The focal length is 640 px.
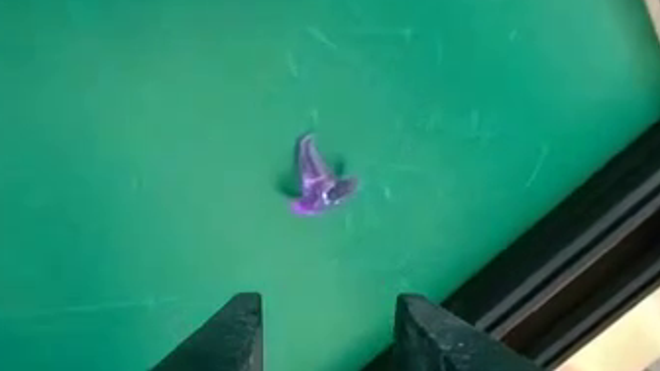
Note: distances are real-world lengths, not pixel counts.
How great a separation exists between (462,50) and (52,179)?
13.1 cm

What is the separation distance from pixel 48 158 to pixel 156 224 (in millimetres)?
40

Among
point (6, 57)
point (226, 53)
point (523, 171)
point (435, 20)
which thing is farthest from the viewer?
point (523, 171)

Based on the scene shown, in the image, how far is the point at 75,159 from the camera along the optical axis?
0.176 meters

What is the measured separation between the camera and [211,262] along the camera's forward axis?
214mm

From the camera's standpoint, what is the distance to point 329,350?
26.0 centimetres

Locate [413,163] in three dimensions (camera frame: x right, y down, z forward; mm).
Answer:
(28, -7, 226)

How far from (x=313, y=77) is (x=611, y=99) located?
0.121 m

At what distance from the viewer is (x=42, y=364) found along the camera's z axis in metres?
0.210

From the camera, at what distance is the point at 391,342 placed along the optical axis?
0.272 meters

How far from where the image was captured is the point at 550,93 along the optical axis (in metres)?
0.233

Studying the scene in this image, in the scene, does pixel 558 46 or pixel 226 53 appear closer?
pixel 226 53

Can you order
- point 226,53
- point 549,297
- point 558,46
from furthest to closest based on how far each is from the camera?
point 549,297 → point 558,46 → point 226,53

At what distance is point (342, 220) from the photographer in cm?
22.7

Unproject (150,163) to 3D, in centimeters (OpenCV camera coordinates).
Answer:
(-5.3, -0.6, 18.6)

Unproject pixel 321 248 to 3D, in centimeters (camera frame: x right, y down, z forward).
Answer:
(-0.4, 2.3, 22.9)

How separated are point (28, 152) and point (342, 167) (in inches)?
3.82

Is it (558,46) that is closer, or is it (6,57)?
(6,57)

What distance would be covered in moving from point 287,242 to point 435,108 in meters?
0.067

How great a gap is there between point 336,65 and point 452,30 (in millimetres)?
39

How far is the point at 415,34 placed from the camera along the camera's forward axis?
0.200m

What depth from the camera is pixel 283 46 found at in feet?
0.604
